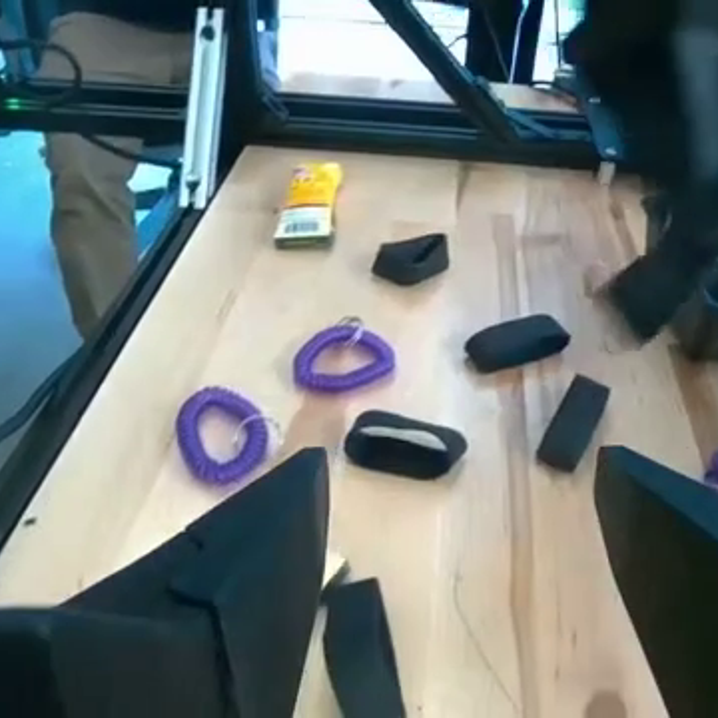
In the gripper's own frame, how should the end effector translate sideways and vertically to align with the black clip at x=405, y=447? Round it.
The in-plane displacement from the gripper axis to the black clip at x=405, y=447 amounts to 1 centimeter left and 9 centimeters down.
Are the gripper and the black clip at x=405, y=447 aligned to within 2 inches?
no
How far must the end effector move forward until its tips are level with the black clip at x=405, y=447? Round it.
Along the tool axis, the black clip at x=405, y=447 sits beyond the tool tip by 18 centimeters.
